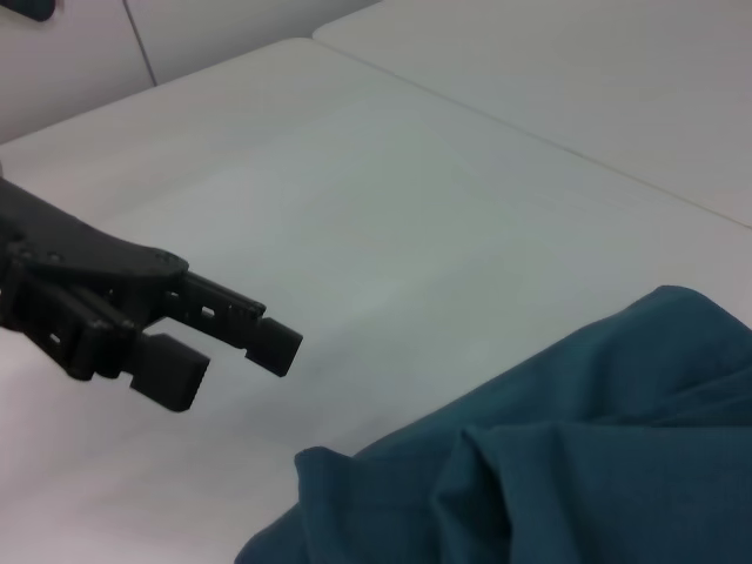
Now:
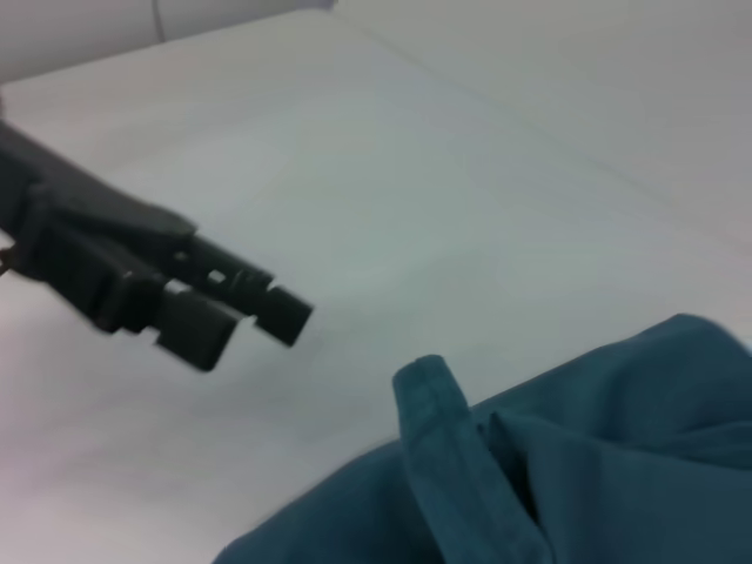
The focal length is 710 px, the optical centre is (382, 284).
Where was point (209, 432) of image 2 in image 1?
[218, 457]
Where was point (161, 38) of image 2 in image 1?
[154, 82]
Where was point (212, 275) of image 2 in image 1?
[203, 311]
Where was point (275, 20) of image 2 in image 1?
[261, 55]
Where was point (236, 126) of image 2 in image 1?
[229, 161]
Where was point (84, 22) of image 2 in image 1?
[77, 75]
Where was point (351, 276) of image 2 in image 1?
[346, 296]
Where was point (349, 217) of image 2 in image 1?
[341, 239]
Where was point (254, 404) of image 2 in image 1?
[259, 427]
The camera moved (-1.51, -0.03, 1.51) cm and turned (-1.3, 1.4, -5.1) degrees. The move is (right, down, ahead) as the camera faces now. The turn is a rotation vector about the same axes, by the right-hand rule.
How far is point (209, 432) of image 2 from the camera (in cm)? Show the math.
Match in image 1: (218, 457)
Lens distortion: small
With the camera's turn undone = (218, 457) rotated by (1.3, -1.4, 5.1) degrees = (186, 425)
Shift in x = 186 - 209 = -23 px
Pixels from centre = 186 - 382 = -196 px
Depth = (focal length * move right - pixels from centre * move ahead) / shift = (710 * (-1.51) - (-196) * 1.51) / (-23) = (-1072.1 - (-295.96)) / (-23) = -776.14 / (-23) = 33.7 cm
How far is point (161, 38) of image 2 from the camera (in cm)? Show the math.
Match in image 1: (154, 82)
Lens distortion: small
With the camera's turn undone = (154, 82) rotated by (1.3, -1.4, 5.1) degrees = (153, 42)
Shift in x = 153 - 161 = -8 px, too small to triangulate
Depth: about 75.2 cm
